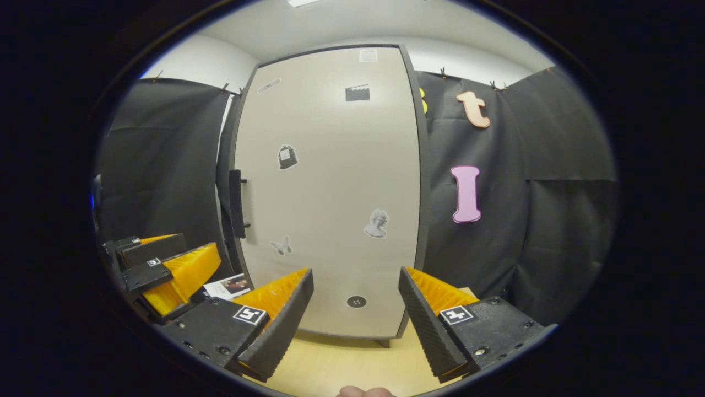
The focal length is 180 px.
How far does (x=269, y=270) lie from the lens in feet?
1.021

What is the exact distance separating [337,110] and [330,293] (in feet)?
1.241

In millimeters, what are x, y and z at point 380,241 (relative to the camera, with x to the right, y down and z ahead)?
(43, 69, 272)

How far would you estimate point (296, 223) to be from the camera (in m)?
0.290

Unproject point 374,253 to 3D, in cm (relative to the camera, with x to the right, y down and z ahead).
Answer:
(3.4, 9.3, 27.6)

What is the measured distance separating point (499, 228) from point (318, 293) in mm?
835

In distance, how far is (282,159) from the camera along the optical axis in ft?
0.928

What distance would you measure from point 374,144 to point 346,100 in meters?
0.105

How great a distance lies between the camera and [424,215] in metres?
0.258

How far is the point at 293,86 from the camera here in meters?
0.268

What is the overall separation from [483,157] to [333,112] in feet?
2.479

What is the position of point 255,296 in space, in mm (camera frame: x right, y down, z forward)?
(-63, 69, 86)

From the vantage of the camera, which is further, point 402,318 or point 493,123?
point 493,123

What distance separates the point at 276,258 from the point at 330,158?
0.232 meters

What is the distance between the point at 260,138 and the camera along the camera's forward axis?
0.943 ft

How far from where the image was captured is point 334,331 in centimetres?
32.2

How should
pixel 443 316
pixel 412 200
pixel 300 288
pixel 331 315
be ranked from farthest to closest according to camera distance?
pixel 331 315
pixel 412 200
pixel 300 288
pixel 443 316

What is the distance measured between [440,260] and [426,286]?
0.690 metres

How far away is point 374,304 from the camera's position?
291 millimetres

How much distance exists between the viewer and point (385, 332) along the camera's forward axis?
0.992ft

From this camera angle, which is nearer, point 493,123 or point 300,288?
point 300,288

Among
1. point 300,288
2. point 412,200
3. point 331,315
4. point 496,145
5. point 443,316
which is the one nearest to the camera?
point 443,316

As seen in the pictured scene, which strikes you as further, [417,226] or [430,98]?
[430,98]
